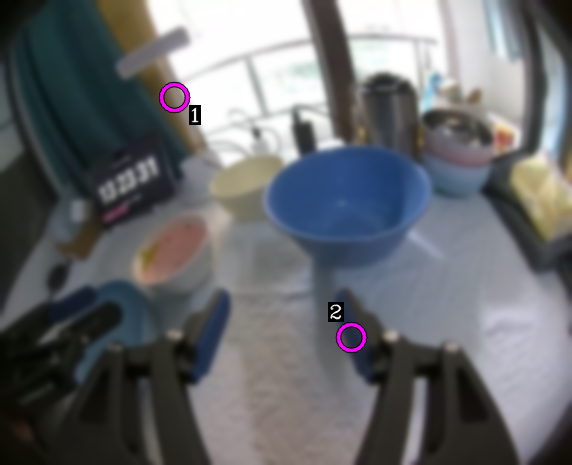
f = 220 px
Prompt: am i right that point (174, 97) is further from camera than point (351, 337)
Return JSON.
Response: {"answer": true}

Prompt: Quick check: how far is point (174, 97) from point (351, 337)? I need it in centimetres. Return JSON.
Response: {"answer_cm": 50}

